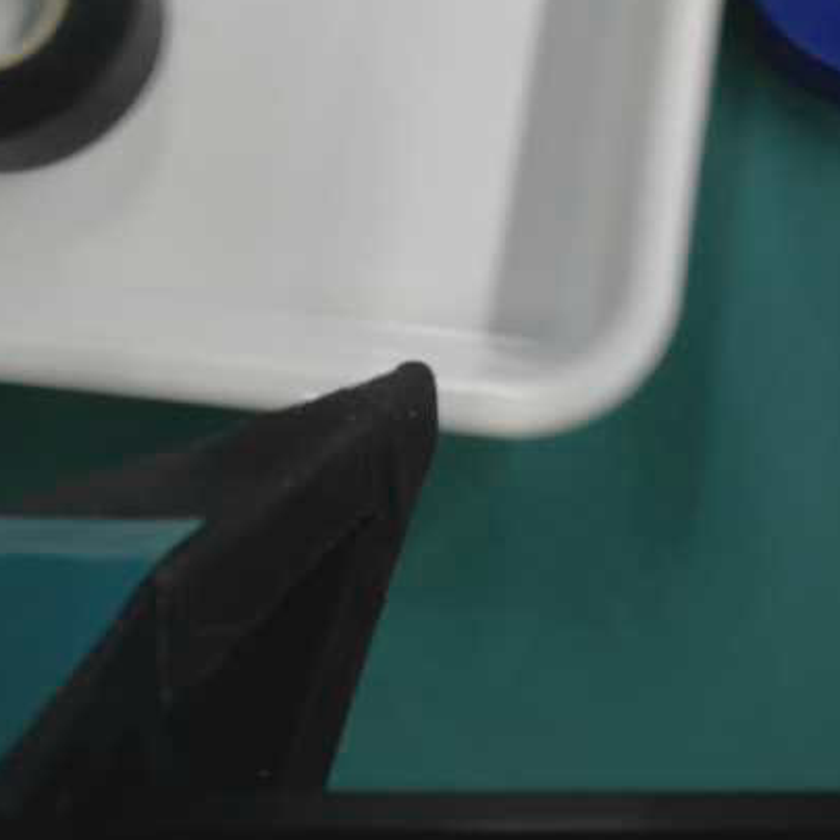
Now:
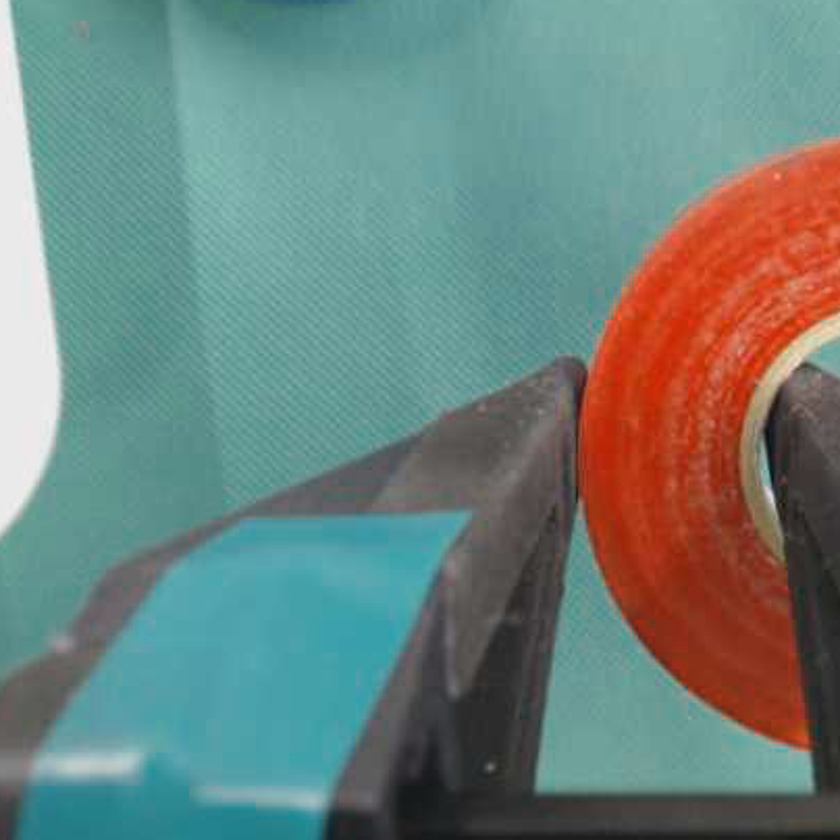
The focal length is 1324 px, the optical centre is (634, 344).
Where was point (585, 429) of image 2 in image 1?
moved
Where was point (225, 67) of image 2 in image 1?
[784, 143]
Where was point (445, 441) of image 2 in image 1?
on the gripper
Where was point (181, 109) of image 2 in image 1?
[744, 164]
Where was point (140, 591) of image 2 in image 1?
on the gripper
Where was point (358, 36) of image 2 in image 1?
out of view
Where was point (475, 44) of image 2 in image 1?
out of view
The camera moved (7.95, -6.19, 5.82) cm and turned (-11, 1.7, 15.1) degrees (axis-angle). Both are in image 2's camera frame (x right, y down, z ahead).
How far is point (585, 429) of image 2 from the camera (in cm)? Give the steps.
Same point in image 1: it moved, so can't triangulate
Depth by eye ~ 13.8 cm
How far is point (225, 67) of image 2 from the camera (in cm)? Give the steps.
Same point in image 1: (784, 143)
Lens distortion: small
Without the rotation = (784, 143) rotated by (11, -1.7, -15.1) degrees = (657, -154)
Parallax in x = 657 - 225 = 432 px
Pixels from centre = 657 - 634 = 23 px
Depth = (focal length * move right - pixels from centre * move ahead) / parallax = (1324 * 7.95 - 23 * 5.82) / 432 = (10525.8 - 133.86) / 432 = 10391.94 / 432 = 24.1 cm
